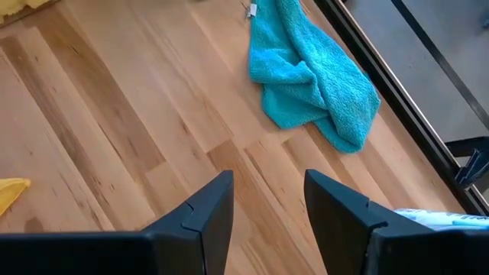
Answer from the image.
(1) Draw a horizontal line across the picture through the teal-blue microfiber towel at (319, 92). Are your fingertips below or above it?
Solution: Below.
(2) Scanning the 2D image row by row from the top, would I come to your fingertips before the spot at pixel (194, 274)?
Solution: Yes.
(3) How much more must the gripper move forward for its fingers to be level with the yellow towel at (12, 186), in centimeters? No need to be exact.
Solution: Approximately 13cm.
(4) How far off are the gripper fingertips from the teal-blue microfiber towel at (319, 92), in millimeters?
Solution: Approximately 245mm.
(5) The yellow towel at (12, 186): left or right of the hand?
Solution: Left.
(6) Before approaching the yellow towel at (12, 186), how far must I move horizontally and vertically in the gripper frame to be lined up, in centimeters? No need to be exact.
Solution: Left: 26cm, then down: 8cm.
